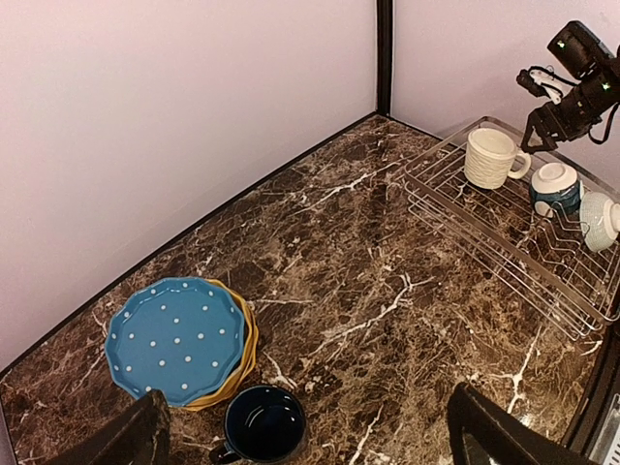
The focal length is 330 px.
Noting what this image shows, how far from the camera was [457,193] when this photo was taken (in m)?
0.61

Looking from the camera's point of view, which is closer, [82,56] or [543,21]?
[82,56]

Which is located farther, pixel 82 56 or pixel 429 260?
pixel 429 260

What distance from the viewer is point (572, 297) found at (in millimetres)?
420

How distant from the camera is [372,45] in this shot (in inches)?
29.18

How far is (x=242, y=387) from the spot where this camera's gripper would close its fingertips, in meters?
0.36

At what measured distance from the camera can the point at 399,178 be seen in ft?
2.16

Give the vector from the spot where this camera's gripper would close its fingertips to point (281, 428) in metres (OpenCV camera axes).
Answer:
(-0.028, 0.187, 0.271)

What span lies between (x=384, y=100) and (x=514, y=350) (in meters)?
0.72

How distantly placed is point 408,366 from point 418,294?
0.381 ft

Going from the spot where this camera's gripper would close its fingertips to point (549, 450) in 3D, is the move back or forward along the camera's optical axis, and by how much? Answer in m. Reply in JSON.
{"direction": "back", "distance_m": 0.044}

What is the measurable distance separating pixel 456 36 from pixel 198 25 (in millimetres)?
551

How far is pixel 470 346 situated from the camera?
16.11 inches

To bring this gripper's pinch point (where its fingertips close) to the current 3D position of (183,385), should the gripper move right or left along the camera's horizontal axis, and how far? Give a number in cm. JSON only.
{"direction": "left", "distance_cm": 14.5}

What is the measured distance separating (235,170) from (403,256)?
1.210 feet

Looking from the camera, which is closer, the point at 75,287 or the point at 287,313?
the point at 287,313

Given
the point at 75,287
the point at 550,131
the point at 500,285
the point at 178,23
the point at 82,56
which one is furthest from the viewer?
the point at 75,287

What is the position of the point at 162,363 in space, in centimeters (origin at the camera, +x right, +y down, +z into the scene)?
(-17.7, 16.5, 37.5)

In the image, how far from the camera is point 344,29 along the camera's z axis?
2.145ft

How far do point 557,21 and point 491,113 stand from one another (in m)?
0.28

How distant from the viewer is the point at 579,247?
0.48 m

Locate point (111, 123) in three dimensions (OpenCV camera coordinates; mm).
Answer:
(-293, -170, 437)

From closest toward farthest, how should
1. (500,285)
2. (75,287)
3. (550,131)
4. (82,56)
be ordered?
(82,56) → (550,131) → (500,285) → (75,287)

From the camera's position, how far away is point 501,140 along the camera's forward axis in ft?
1.76

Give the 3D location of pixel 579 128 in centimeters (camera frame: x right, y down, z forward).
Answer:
(41.7, -15.8, 35.9)

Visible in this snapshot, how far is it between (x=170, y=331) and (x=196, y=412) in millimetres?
117

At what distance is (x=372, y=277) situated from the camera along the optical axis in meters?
0.51
